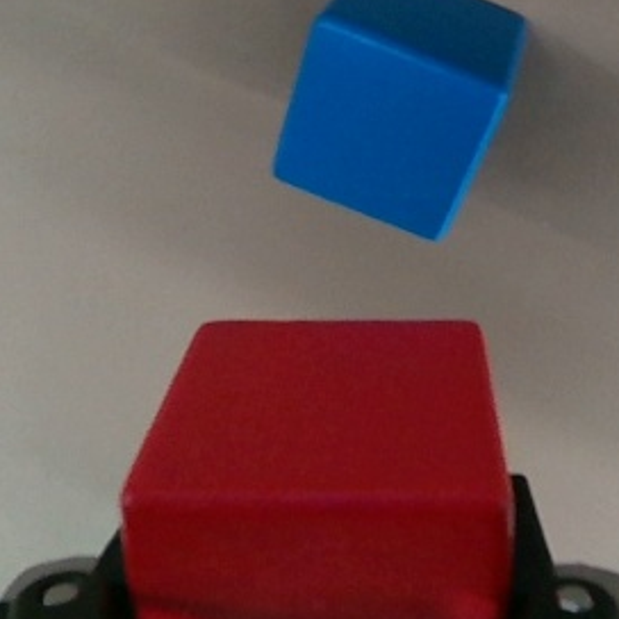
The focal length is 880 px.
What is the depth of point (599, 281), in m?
0.284
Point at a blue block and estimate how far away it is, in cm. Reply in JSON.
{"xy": [410, 62], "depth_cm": 20.7}
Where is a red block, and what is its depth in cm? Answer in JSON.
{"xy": [319, 513], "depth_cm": 10.9}
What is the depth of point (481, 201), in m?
0.278
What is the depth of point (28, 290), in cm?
34.2
